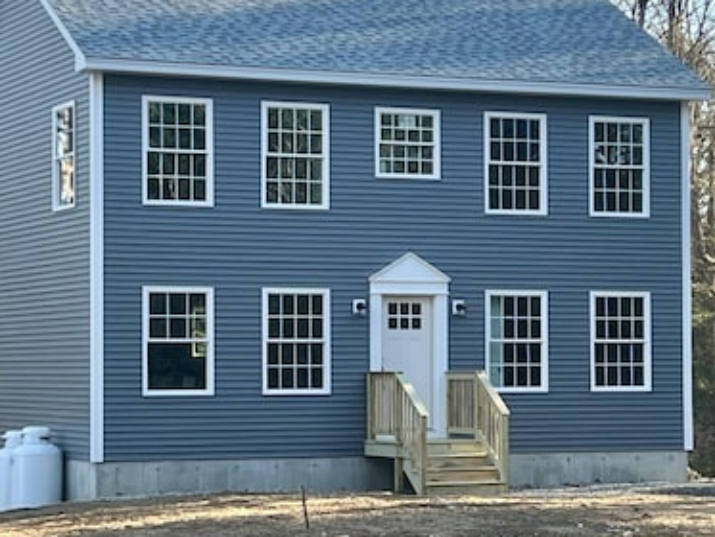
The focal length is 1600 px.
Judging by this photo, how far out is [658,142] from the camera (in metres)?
23.2

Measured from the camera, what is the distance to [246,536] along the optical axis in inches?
599

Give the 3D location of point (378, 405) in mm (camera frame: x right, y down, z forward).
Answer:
(281, 1824, 21205)

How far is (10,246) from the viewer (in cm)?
2314

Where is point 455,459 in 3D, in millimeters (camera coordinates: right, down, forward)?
(1280, 2497, 20854)

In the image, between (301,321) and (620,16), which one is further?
(620,16)

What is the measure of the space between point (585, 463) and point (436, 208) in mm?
4209

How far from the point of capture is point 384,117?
2189 cm

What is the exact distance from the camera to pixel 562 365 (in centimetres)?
2249

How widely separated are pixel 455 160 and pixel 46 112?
5668 millimetres

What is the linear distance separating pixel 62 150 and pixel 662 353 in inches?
353

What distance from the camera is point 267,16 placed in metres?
22.6

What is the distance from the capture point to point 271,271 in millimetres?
21169

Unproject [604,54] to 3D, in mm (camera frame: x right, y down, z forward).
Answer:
(3649, -3153, 23632)

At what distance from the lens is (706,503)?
1883 cm

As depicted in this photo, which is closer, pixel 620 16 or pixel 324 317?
pixel 324 317

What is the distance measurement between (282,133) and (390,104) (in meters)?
1.59

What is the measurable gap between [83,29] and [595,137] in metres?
7.41

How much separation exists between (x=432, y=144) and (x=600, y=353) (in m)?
3.86

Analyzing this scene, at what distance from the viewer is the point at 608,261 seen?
22.9m
